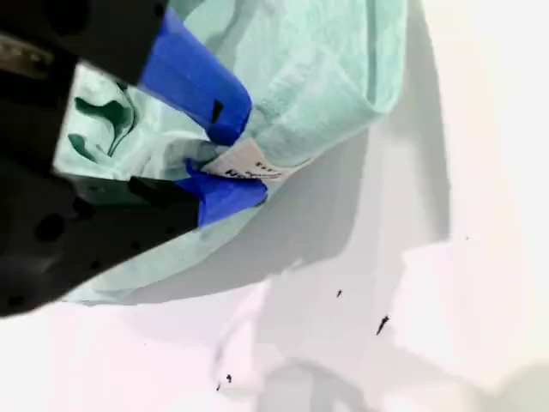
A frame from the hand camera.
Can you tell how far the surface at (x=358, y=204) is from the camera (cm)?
About 16.1 cm from the camera.

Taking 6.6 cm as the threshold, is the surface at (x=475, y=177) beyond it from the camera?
yes

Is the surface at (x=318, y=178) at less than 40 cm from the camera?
yes

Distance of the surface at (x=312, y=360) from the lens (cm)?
Around 16.1 cm.

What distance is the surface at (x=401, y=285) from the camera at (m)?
Approximately 0.145 m.

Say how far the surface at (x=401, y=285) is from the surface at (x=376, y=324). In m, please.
They're about 0.021 m apart.

